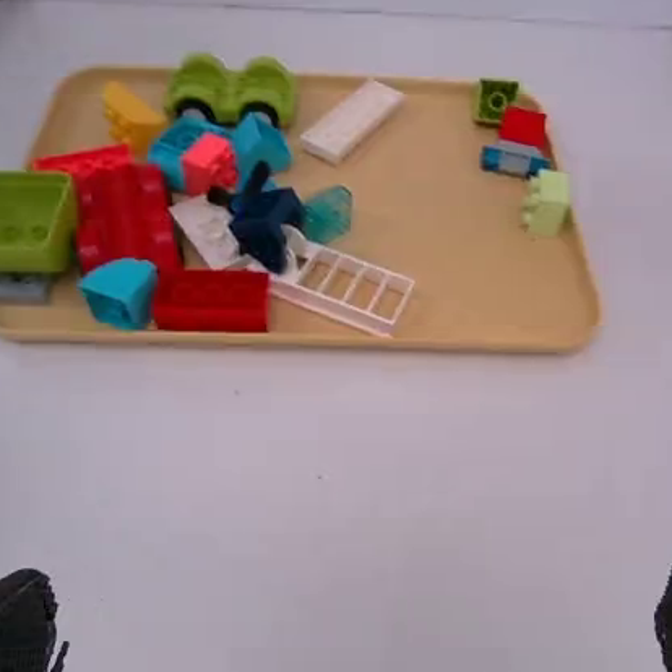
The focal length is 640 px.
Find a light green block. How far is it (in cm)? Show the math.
Position in the image: (544, 206)
Edge pixels: (546, 171), (546, 236)
Apparent size = 236 - 171 = 65 px
True size ≈ 4.3 cm
Depth = focal length × true size / apparent size = 640 × 4.3 / 65 = 42.3 cm
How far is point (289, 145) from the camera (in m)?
0.477
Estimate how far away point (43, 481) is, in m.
0.321
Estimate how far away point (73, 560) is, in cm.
30.0
